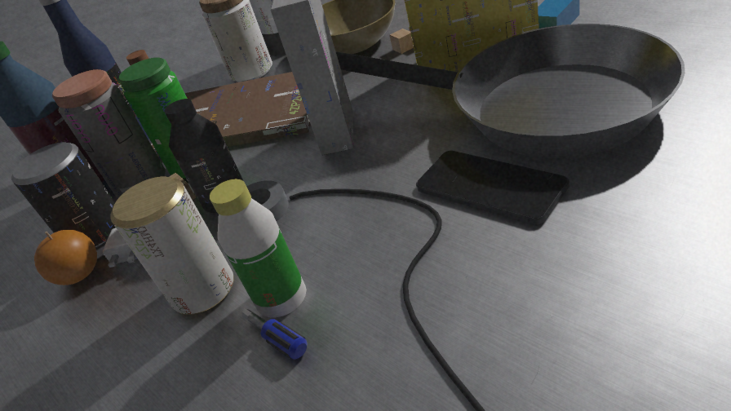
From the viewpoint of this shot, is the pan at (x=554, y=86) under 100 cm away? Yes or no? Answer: yes
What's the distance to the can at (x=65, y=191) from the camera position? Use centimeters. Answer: Looks like 61.1 cm.
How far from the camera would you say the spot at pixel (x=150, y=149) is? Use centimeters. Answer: The depth is 71.7 cm.
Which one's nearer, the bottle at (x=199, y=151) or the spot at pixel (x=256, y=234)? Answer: It's the spot at pixel (x=256, y=234).
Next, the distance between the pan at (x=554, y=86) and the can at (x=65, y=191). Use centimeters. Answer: About 57.0 cm.
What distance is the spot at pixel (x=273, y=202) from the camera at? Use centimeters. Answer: Around 61.5 cm.
